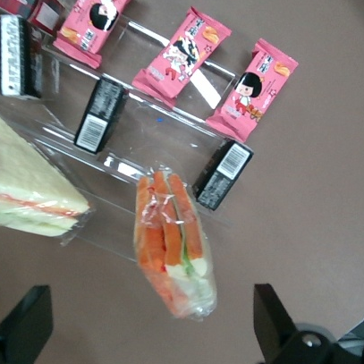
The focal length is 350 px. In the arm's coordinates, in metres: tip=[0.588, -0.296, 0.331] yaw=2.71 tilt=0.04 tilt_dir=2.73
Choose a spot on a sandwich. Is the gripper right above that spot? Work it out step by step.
Sandwich: at (174, 243)
Where the gripper would land: (159, 215)
Offset right in the picture ≈ 0.012 m
Offset up in the picture ≈ -0.016 m
Picture right, in the arm's axes = (cos(yaw), sin(yaw)) = (cos(2.71), sin(2.71)) = (-0.908, 0.418)
Picture up, in the arm's axes = (-sin(yaw), cos(yaw)) = (-0.418, -0.908)
Move = offset right * picture right + offset up * picture up = 0.012 * (-0.908, 0.418) + (-0.016) * (-0.418, -0.908) = (-0.004, 0.020) m
Target = tip + move = (0.588, -0.296) + (-0.004, 0.020) = (0.584, -0.276) m
Distance to move = sqrt((-0.004)^2 + 0.020^2) = 0.02040 m
Lined up (within 0.02 m)? 0.02040 >= 0.02, so no
